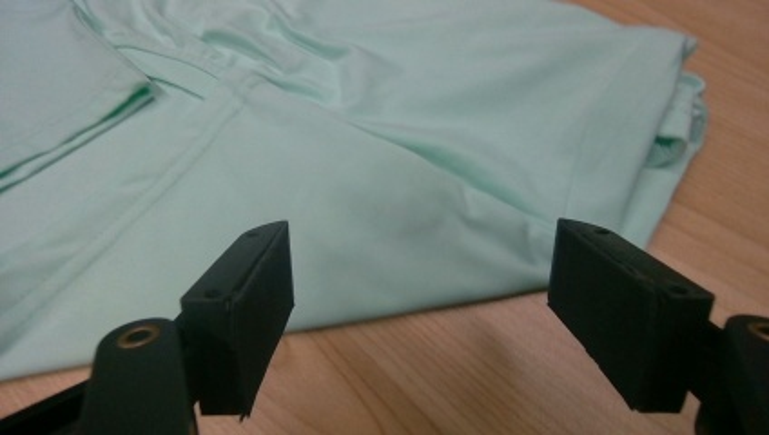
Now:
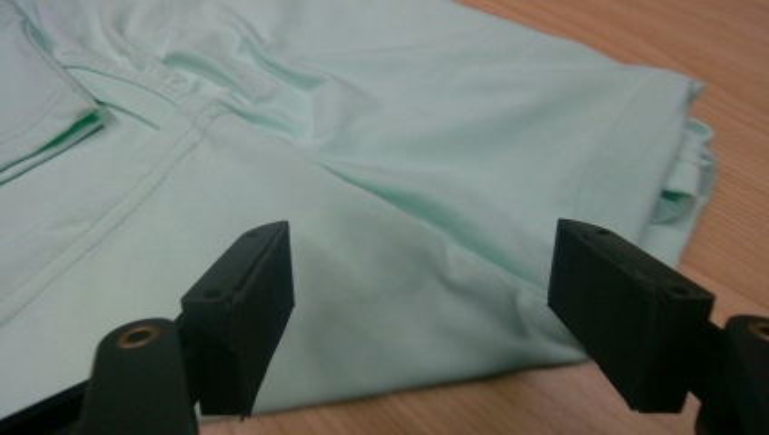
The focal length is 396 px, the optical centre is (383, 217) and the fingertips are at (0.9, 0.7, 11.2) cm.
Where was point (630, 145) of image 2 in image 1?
[627, 98]
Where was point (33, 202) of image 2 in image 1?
[103, 164]
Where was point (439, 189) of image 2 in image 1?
[458, 145]
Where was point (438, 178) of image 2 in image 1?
[456, 136]
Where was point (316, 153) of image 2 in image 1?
[346, 114]
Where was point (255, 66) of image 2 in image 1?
[284, 40]
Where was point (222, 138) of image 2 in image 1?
[261, 104]
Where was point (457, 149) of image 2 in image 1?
[473, 110]
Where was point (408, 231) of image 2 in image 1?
[431, 178]
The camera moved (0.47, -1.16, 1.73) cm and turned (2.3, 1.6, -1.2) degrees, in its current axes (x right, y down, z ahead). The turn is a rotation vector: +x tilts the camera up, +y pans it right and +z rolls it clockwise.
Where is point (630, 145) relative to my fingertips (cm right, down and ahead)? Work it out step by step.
Same point in image 1: (627, 98)
Lens distortion: small, but the shift is too small to rely on once the turn is undone
Depth ~ 12.3 cm
Right of the camera = (x - centre x) * depth / focal length = (630 - 383) * 12.3 / 396 = 7.7 cm
Down from the camera = (y - centre y) * depth / focal length = (145 - 217) * 12.3 / 396 = -2.2 cm
From the fingertips = (right, down, depth) - fingertips = (7.7, -2.2, 12.3) - (0.9, 0.7, 11.2) = (6.8, -2.9, 1.1) cm
Between the fingers? no
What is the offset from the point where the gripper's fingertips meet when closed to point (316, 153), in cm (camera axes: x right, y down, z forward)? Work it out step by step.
Same point in image 1: (346, 114)
Lens distortion: small
Corrected for the turn = (346, 114) rotated by (-2.3, -1.6, 1.2) degrees = (337, 130)
Shift in y = 130 - 153 = -23 px
Pixels from centre = 130 - 217 = -87 px
Depth = (focal length * move down - pixels from centre * move ahead) / shift = (396 * (-1.16) - (-87) * 1.73) / (-23) = (-459.36 - (-150.51)) / (-23) = -308.85 / (-23) = 13.4 cm
Right of the camera = (x - centre x) * depth / focal length = (316 - 383) * 13.4 / 396 = -2.3 cm
Down from the camera = (y - centre y) * depth / focal length = (153 - 217) * 13.4 / 396 = -2.2 cm
From the fingertips = (right, down, depth) - fingertips = (-2.3, -2.2, 13.4) - (0.9, 0.7, 11.2) = (-3.2, -2.9, 2.2) cm
Between the fingers? no
